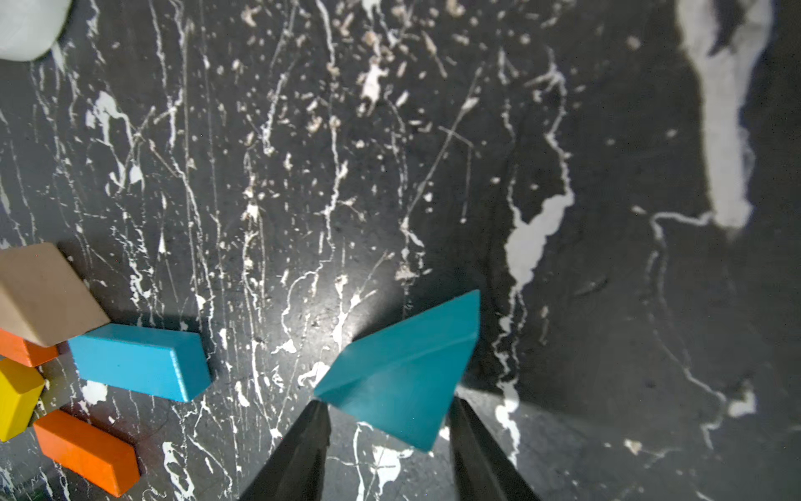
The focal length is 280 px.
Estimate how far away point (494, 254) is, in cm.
9.3
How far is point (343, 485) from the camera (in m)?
0.140
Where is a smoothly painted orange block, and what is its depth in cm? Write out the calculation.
Position in the image: (79, 446)
Edges: (74, 471), (99, 429)
Span in pixels = √((99 - 74)² + (471 - 429)²) = 49 px
Real span ≈ 3.3 cm
Depth = focal length · real span / span in pixels = 280 · 3.3 / 49 = 18.9 cm
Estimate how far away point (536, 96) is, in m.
0.080
